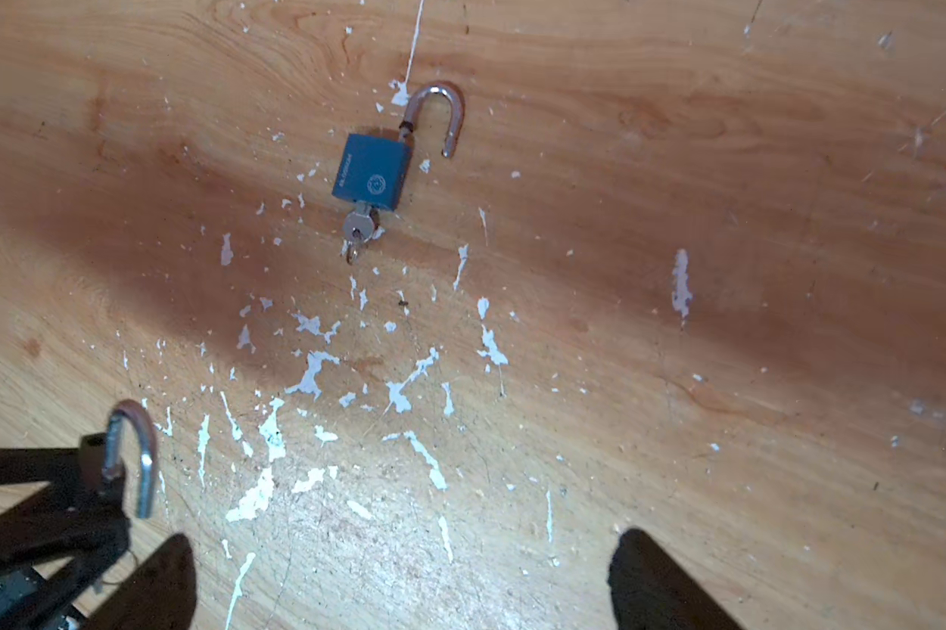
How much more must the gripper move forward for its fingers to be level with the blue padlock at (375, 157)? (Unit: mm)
about 213 millimetres

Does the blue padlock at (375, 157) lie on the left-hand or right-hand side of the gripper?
left

